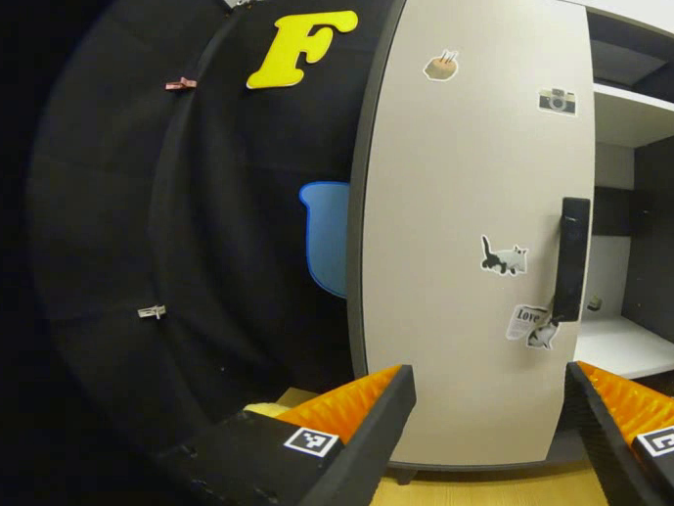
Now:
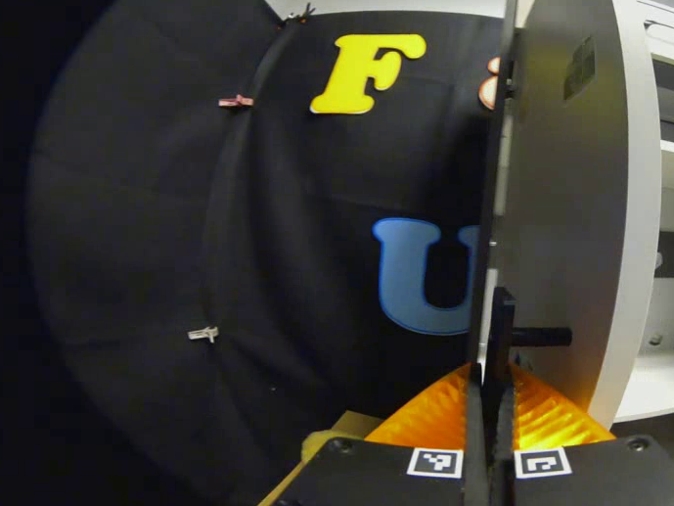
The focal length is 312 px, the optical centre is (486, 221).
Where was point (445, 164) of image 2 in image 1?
hidden
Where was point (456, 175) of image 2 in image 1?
hidden
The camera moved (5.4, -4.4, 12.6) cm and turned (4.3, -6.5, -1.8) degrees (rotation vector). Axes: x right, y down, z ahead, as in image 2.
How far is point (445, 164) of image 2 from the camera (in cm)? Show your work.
Match in image 1: hidden, so can't triangulate
Estimated depth ≈ 58.8 cm
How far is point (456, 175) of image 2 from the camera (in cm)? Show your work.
Match in image 1: hidden, so can't triangulate
Estimated depth ≈ 58.9 cm
